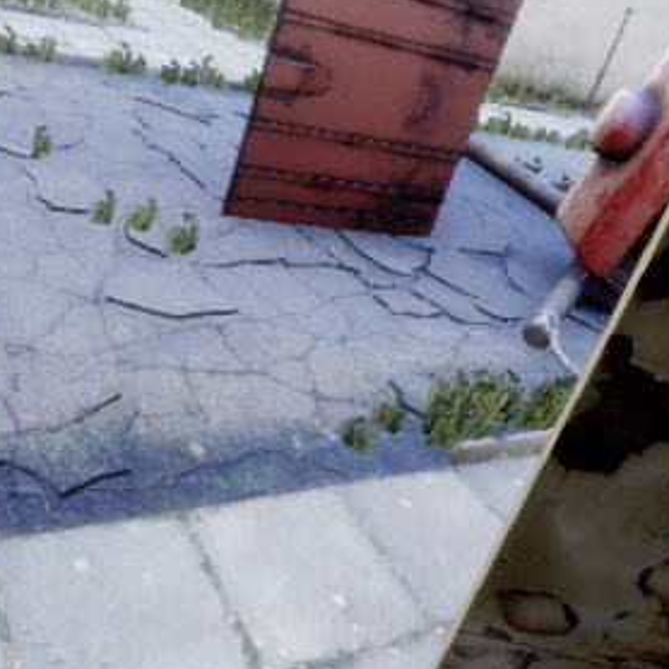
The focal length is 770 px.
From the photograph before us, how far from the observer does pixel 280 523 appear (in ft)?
14.4

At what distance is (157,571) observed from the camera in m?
3.84

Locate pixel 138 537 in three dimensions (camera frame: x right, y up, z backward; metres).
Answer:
(-0.99, -0.98, -3.97)

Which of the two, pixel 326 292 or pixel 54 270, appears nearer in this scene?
pixel 54 270

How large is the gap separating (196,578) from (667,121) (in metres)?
6.54

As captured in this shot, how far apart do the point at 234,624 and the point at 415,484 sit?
170 cm

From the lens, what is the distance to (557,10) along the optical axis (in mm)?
22101

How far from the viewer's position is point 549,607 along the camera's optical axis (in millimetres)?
1431

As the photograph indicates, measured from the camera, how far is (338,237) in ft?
27.0

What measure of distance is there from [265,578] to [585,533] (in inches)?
115

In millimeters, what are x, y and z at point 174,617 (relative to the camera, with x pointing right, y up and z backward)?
(-739, -1246, -3670)

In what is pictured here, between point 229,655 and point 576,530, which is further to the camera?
point 229,655

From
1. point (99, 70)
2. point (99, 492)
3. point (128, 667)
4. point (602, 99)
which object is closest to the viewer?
point (128, 667)

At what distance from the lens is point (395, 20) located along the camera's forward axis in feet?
23.7

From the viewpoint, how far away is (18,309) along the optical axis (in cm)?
523

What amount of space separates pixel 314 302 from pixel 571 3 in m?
19.5

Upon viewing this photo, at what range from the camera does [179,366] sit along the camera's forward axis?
5307 millimetres

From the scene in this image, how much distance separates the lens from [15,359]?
478 cm

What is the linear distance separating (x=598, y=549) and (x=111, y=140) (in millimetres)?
8365

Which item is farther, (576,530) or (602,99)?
(602,99)

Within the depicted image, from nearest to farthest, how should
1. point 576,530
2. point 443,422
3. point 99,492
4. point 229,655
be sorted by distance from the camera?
point 576,530 → point 229,655 → point 99,492 → point 443,422

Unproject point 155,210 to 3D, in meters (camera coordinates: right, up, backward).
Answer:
(-1.61, 1.13, -6.69)

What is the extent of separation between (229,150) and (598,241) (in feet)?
14.9
